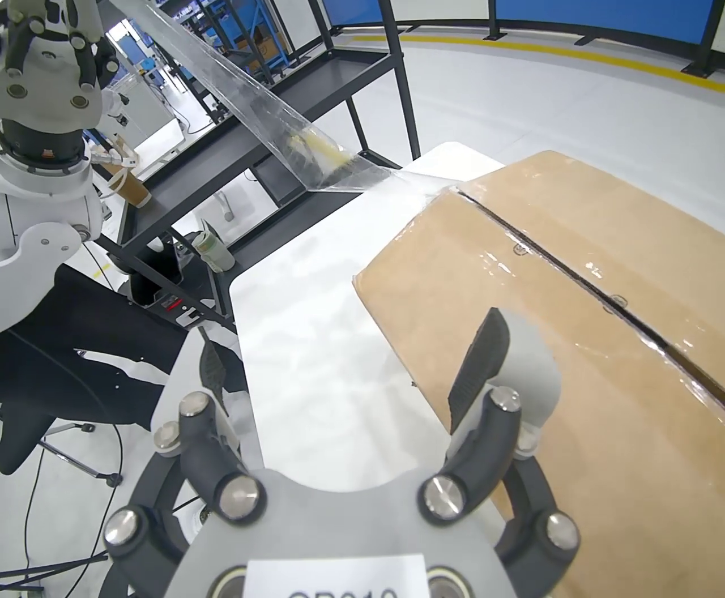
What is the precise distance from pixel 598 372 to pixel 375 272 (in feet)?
0.571

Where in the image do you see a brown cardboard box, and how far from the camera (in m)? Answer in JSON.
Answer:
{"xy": [566, 255], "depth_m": 0.195}

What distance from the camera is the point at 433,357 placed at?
19.7cm

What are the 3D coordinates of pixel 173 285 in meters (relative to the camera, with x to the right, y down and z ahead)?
(-0.436, -0.021, 0.661)

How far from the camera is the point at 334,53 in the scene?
2.432 ft

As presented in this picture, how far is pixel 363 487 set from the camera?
12.23 inches

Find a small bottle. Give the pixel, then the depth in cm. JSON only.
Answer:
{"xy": [212, 251], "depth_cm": 84.6}

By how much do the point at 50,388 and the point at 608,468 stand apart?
0.948 meters

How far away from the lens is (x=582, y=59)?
61.51 inches

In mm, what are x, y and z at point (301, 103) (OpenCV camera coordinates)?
(-124, -456, 640)

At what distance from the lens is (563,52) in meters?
1.657

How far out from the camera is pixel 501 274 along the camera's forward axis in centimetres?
20.6

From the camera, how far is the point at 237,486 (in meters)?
0.059

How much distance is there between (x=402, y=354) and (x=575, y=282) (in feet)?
0.432

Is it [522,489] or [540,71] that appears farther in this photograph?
[540,71]

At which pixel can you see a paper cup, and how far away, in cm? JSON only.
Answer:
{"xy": [133, 189], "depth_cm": 64.3}

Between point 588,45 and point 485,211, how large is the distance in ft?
8.532

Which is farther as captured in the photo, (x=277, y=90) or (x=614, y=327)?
(x=277, y=90)

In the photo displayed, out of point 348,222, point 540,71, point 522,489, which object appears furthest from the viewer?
point 540,71

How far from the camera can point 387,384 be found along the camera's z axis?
0.367 meters

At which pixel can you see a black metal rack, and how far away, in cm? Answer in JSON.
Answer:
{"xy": [317, 96], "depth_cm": 63.1}
